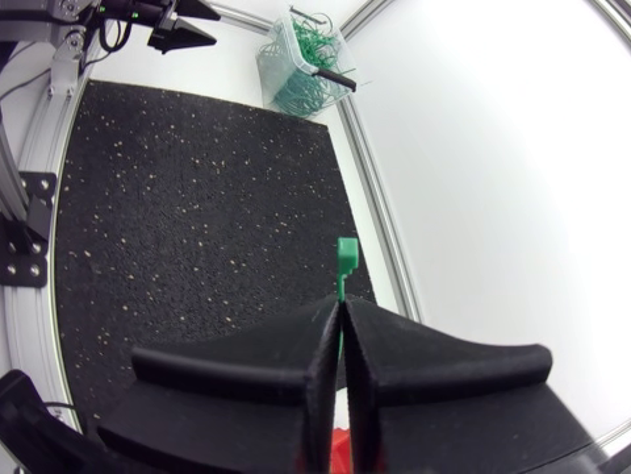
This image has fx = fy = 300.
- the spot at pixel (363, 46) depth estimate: 31.5 inches.
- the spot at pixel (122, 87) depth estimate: 16.7 inches.
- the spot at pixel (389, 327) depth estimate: 2.6 inches.
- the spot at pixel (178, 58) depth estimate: 21.0 inches.
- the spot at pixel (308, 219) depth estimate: 23.4 inches.
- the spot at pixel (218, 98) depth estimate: 22.5 inches.
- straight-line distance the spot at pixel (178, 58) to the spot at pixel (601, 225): 36.7 inches.
